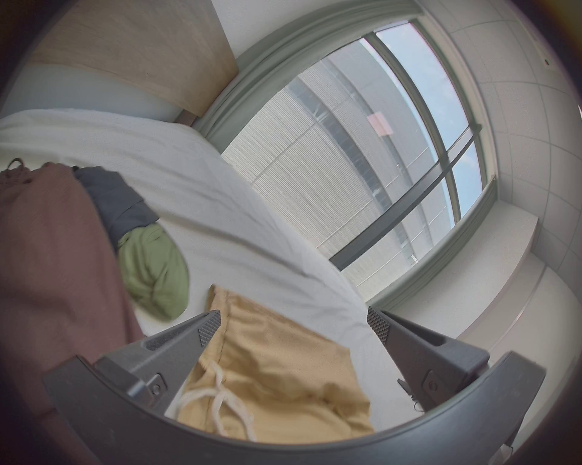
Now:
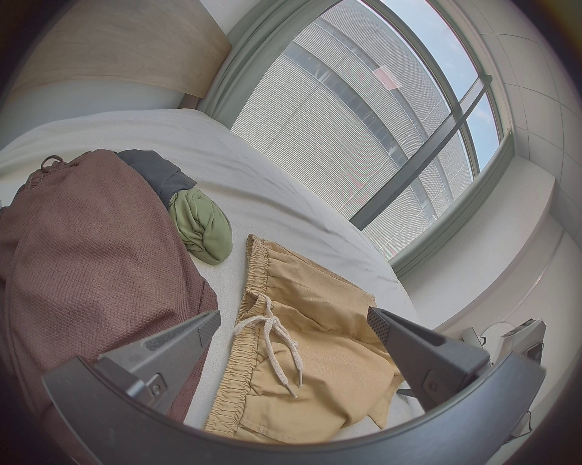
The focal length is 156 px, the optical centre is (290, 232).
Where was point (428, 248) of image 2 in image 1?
[407, 290]
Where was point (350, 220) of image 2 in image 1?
[331, 259]
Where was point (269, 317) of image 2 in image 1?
[220, 392]
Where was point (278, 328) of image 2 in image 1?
[230, 403]
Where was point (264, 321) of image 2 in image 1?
[213, 397]
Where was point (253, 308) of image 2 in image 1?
[201, 381]
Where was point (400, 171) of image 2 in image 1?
[384, 215]
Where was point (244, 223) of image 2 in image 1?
[210, 268]
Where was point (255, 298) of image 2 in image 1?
[204, 371]
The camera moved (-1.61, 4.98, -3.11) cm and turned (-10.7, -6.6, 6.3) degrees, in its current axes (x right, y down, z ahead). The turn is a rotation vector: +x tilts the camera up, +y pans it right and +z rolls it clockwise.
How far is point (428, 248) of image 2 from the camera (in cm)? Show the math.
In image 1: (407, 290)
Lens distortion: too large to triangulate
Depth: about 142.1 cm
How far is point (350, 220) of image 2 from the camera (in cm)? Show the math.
In image 1: (331, 259)
Lens distortion: small
Without the rotation = (331, 259) rotated by (10.7, 6.6, -6.3) degrees = (351, 224)
Parallax in y = 224 - 220 = 4 px, too small to triangulate
Depth: about 148.0 cm
